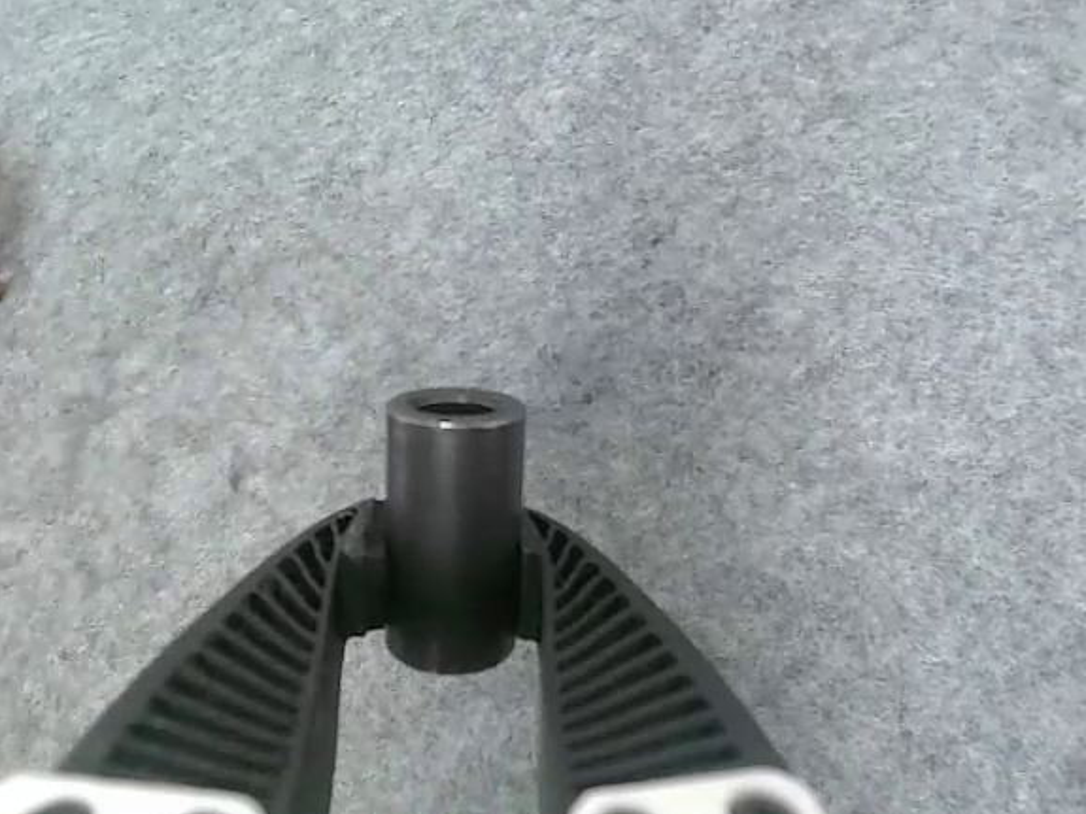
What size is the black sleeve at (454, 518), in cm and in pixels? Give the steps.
True size ≈ 4.3 cm
Endpoints: (454, 388), (454, 673)
Apparent size = 673 − 388 = 285 px
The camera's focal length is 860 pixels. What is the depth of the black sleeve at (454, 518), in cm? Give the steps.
Depth = focal length × true size ÷ apparent size = 860 × 4.3 ÷ 285 = 13.0 cm
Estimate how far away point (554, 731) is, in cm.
8.8
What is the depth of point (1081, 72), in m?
0.251
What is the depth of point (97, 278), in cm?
30.0
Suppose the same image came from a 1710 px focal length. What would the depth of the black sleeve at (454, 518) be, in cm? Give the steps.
Depth = focal length × true size ÷ apparent size = 1710 × 4.3 ÷ 285 = 25.8 cm
